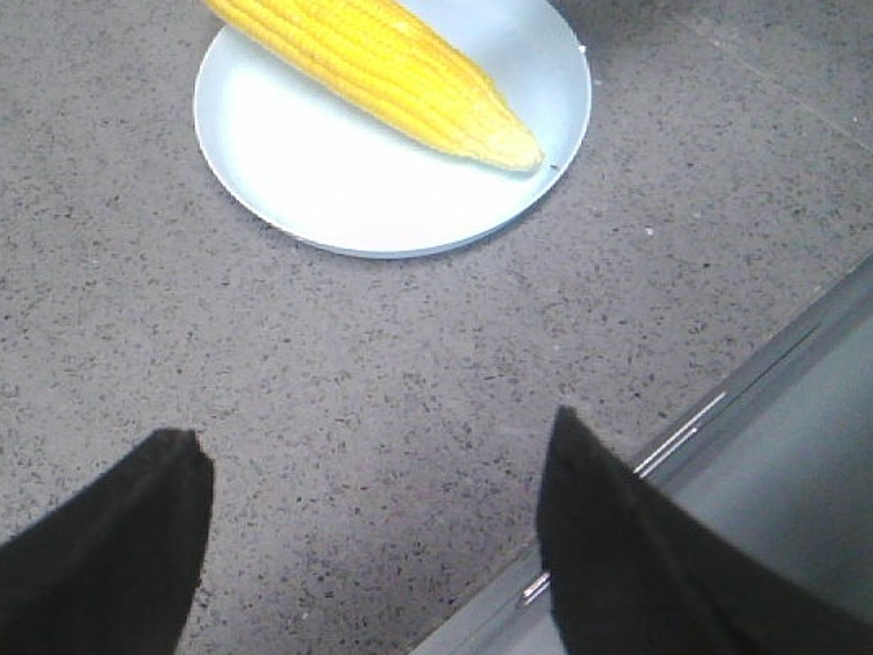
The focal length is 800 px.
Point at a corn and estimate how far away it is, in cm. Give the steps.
Position in the image: (313, 12)
Edges: (343, 96), (402, 6)
Apparent span = sqrt((402 - 343)**2 + (96 - 6)**2) = 108 px
True span ~ 4.6 cm
Distance from the camera = focal length * true span / apparent span = 800 * 4.6 / 108 = 34.1 cm
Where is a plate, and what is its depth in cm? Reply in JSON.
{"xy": [334, 177], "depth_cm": 36.8}
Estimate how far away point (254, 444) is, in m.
0.311
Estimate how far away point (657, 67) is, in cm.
39.4
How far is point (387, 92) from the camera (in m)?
0.351
